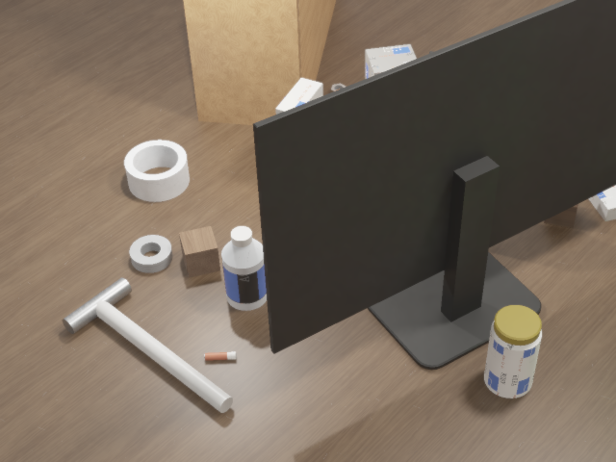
In this image, the depth of point [318, 18] is roughly 1.9 m.
Of point [164, 24] and the hammer at [144, 342], the shallower in depth is the hammer at [144, 342].
In the depth comparison of point [59, 45] and point [158, 267], the closer one is point [158, 267].
